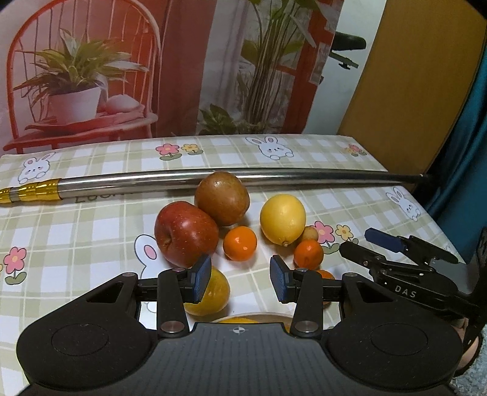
how wide the mandarin at (239, 243) is in cm?
3.7 cm.
Who's farther from the camera here, the red apple at (185, 232) or the large lemon at (282, 219)?
The large lemon.
So how far is the brown round fruit at (222, 197) from the mandarin at (239, 243) in cm?
5.1 cm.
What is the distance between the camera and the mandarin at (239, 243) in cm?
23.2 cm.
